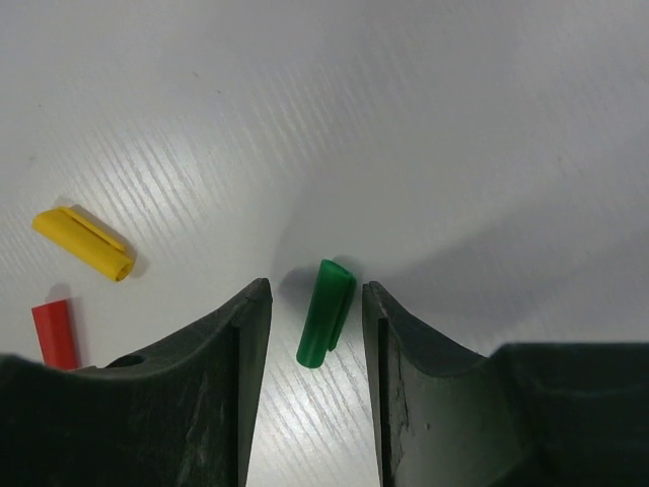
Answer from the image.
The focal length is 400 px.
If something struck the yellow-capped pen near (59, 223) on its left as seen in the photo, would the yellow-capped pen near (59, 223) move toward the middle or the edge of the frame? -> The middle.
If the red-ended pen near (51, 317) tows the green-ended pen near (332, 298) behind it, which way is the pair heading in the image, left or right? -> Left.
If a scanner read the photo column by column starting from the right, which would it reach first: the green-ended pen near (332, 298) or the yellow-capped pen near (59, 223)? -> The green-ended pen.
